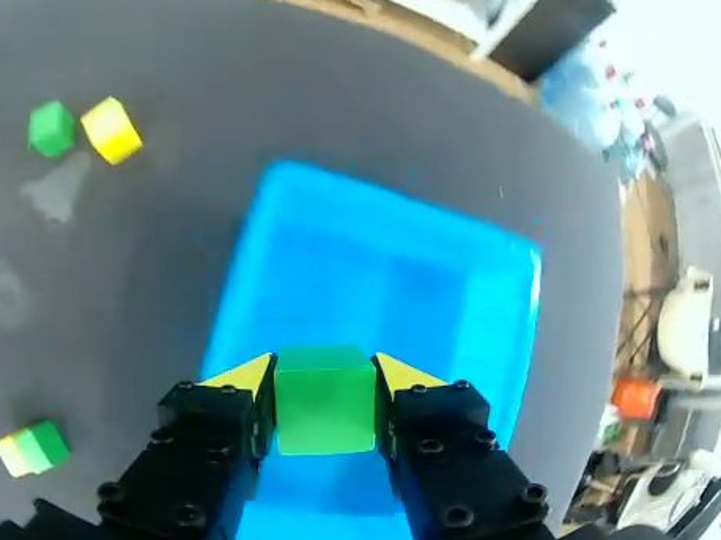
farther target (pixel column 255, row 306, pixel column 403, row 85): pixel column 403, row 85
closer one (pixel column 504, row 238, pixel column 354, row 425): pixel column 354, row 425
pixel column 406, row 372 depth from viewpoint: 0.102 m
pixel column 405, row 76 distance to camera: 0.265 m
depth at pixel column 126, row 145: 0.183 m
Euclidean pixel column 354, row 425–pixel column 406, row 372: 0.024 m
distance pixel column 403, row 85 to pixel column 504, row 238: 0.171 m
